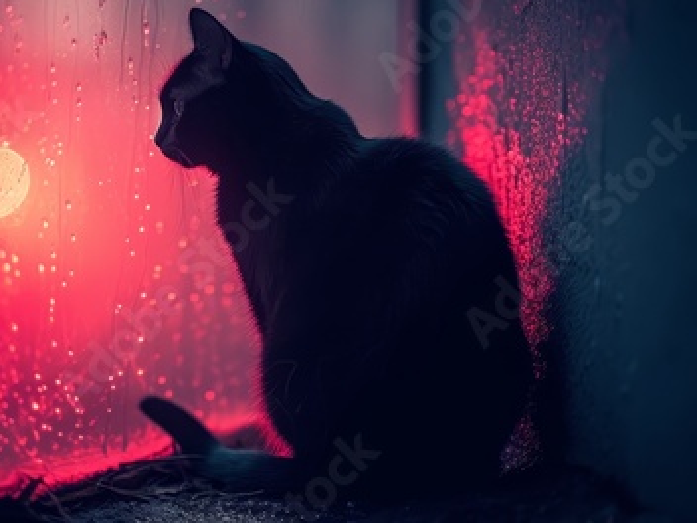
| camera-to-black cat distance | 109.8 cm. |
